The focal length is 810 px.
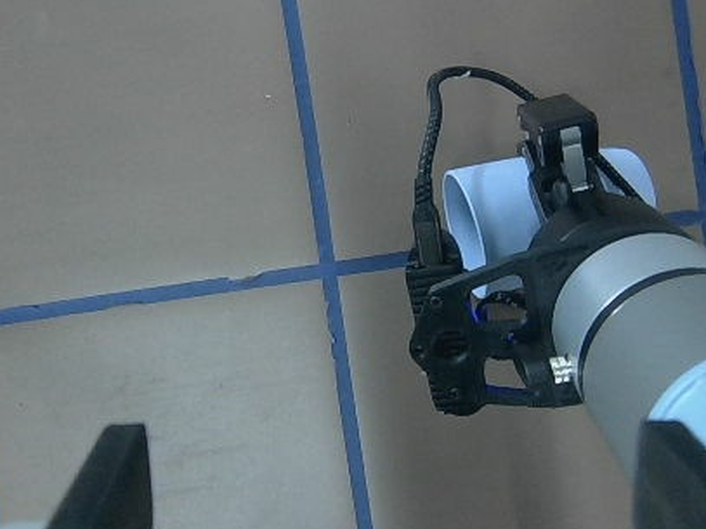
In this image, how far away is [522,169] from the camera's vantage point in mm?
439

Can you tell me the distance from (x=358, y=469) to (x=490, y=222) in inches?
7.45

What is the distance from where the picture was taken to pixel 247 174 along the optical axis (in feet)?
1.68

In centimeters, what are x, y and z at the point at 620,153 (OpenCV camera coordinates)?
(14.9, -6.2, 45.5)

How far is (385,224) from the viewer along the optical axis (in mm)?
512

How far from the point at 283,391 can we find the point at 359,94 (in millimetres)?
194

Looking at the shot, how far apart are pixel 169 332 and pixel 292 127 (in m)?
0.15

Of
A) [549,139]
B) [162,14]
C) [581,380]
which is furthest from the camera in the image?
[162,14]

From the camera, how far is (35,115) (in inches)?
20.10

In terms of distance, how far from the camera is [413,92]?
0.51 metres

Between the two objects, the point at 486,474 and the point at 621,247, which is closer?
the point at 621,247

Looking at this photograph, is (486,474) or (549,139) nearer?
(549,139)

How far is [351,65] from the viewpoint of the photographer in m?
0.51

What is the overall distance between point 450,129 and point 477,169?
7.7cm

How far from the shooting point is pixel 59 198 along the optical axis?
0.51 meters

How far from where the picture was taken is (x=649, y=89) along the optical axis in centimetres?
50.8

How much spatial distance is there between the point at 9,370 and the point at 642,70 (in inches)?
17.45

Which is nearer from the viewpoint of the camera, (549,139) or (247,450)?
(549,139)

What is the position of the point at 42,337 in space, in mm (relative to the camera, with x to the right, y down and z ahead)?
(-199, 47, 516)

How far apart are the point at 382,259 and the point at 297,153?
86 millimetres

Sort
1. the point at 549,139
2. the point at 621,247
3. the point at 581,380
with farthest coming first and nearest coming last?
the point at 549,139 > the point at 621,247 > the point at 581,380

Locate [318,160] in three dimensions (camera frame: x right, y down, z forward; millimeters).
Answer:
(-22, -66, 511)

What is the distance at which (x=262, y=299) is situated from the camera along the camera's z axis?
1.688 ft
